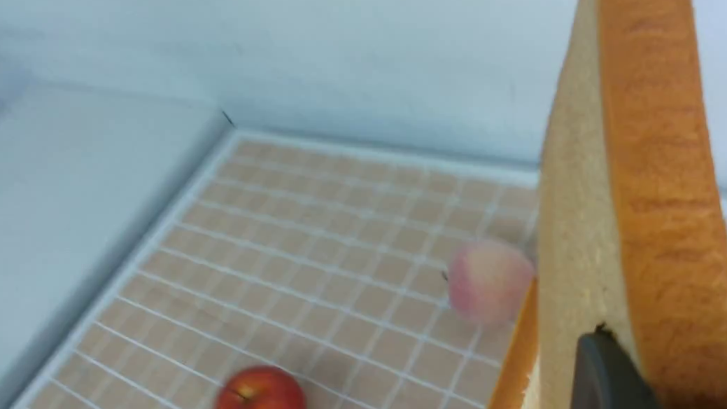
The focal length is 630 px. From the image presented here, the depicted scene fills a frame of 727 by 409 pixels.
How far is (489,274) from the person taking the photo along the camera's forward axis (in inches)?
19.40

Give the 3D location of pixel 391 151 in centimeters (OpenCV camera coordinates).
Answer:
(3.2, -6.1, 73.1)

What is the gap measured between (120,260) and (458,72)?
455mm

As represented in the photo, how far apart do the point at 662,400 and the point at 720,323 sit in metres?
0.012

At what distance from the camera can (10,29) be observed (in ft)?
3.045

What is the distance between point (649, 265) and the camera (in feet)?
0.272

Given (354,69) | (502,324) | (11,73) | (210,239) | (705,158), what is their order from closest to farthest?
(705,158) → (502,324) → (354,69) → (210,239) → (11,73)

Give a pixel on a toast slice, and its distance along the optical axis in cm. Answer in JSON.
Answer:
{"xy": [635, 172], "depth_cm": 8.7}

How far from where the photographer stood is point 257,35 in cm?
68.5

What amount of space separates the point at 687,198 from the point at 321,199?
65.5 cm

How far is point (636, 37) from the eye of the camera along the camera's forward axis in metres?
0.094

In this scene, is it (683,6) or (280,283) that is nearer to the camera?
(683,6)

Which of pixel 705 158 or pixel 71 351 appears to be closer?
pixel 705 158

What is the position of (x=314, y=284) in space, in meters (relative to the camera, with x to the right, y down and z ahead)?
(-0.051, 0.083, 0.658)

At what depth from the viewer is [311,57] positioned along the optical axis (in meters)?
0.673

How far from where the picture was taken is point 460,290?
50.0 cm

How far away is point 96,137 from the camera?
0.905m

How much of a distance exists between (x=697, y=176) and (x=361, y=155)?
67.3 centimetres
